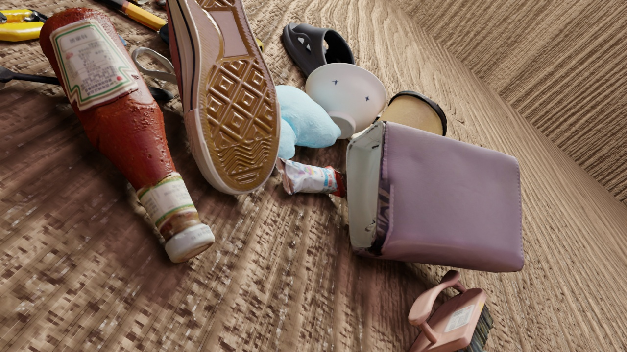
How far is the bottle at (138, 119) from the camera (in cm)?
33.9
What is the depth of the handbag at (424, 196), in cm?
51.9
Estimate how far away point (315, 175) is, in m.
0.491
